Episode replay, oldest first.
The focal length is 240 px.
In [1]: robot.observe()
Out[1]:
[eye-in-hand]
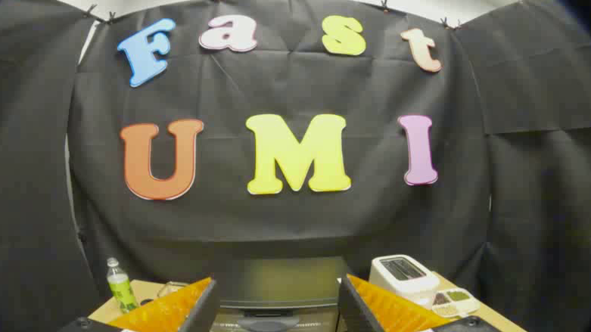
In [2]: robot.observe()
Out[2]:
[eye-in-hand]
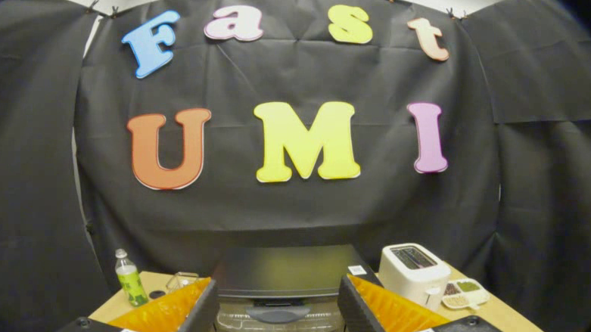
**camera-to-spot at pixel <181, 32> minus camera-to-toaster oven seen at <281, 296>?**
44.7 cm

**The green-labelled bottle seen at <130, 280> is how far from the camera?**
43.4 cm

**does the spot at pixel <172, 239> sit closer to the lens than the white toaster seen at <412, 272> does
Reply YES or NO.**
NO

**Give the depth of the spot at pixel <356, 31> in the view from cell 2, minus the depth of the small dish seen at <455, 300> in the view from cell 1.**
38.3 cm

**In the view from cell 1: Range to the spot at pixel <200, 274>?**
69.8 cm

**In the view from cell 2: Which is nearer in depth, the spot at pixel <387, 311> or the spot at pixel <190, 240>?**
The spot at pixel <387, 311>

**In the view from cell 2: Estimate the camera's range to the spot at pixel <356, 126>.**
83.3 cm

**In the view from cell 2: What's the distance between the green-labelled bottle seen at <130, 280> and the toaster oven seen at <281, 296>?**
40.6 cm

